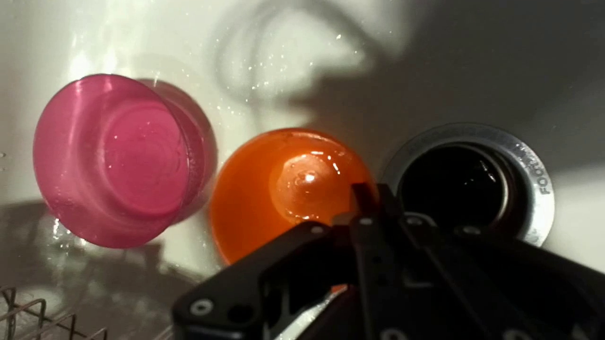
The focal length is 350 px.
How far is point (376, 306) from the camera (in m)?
0.077
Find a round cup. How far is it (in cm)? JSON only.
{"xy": [289, 175], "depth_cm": 20.7}
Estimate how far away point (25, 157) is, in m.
0.280
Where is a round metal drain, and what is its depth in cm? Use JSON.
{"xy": [501, 149], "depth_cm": 23.3}
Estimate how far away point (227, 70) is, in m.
0.263
